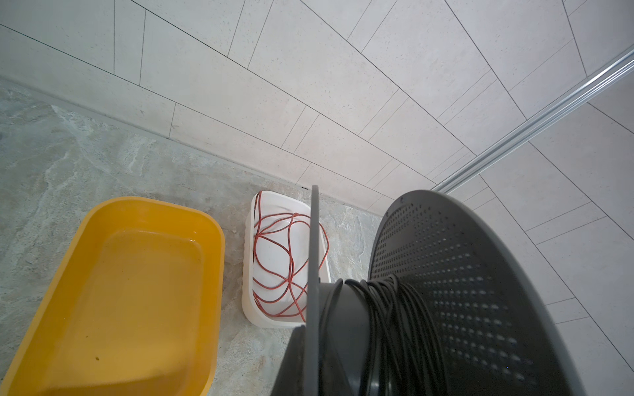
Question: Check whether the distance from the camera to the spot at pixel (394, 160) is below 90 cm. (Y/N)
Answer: Y

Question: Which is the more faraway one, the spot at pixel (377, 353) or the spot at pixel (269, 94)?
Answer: The spot at pixel (269, 94)

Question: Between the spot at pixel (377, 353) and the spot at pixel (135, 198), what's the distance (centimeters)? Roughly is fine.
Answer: 34 cm

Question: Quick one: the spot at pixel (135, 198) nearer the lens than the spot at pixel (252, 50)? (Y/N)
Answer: Y

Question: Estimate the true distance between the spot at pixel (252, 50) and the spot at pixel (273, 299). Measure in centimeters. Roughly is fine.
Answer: 42 cm

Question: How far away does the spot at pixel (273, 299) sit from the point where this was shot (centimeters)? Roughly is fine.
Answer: 41 cm

